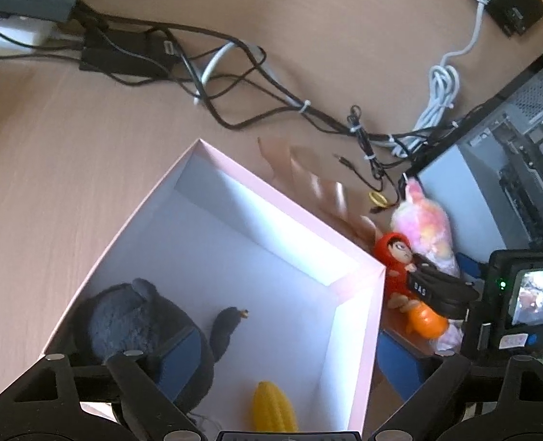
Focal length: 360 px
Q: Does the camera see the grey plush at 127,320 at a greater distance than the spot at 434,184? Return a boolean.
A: False
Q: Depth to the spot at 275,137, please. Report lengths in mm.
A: The spot at 275,137 sits about 439 mm away.
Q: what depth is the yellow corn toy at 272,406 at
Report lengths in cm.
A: Somewhere near 22.7 cm.
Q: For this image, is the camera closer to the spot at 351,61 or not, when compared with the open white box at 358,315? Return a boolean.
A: False
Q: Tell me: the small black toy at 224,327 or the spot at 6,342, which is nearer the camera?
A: The spot at 6,342 sits closer.
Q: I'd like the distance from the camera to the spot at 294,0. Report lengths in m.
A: Roughly 0.375 m.
